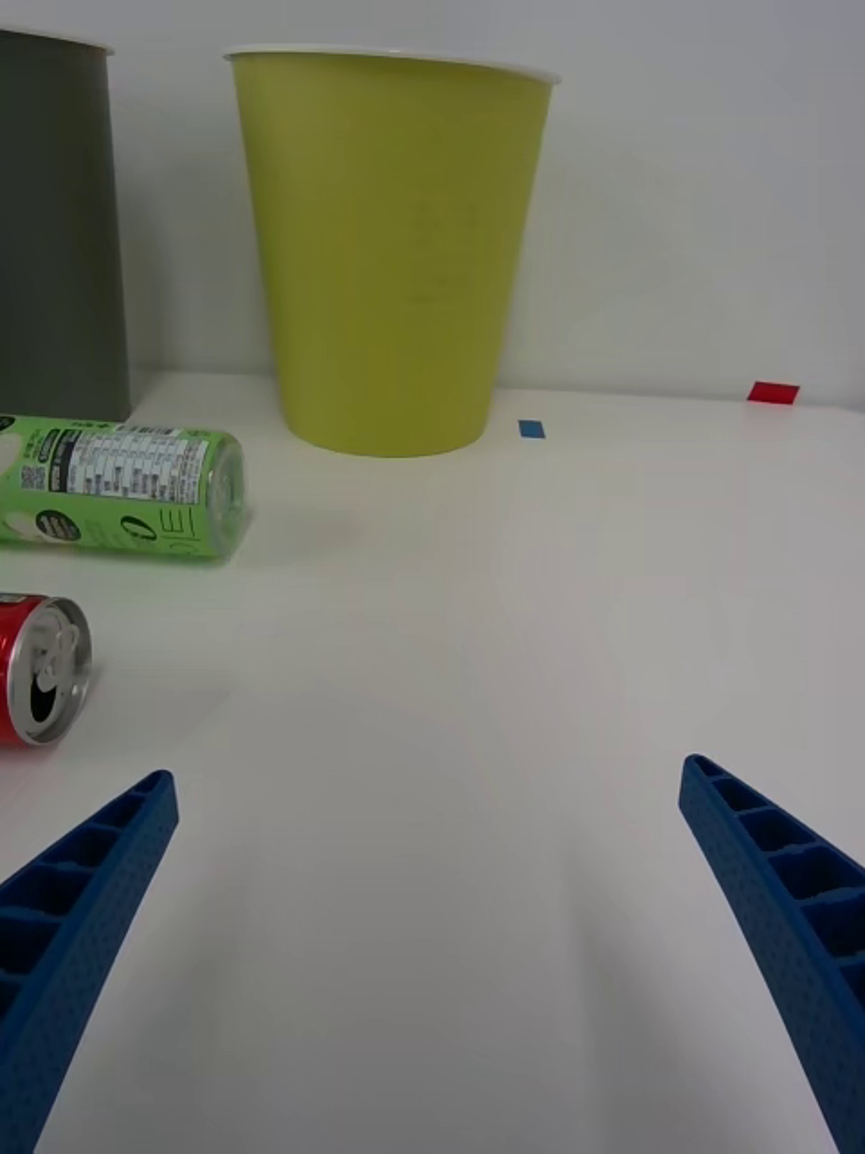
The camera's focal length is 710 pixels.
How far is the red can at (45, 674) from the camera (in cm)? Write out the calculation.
Actual size ≈ 5.3 cm
Edges: (45, 597), (45, 743)
Size in pixels = 743 − 597 = 146 px
Depth = focal length × actual size ÷ size in pixels = 710 × 5.3 ÷ 146 = 25.8 cm
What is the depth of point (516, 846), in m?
0.23
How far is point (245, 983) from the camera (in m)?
0.19
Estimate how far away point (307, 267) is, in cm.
43.0
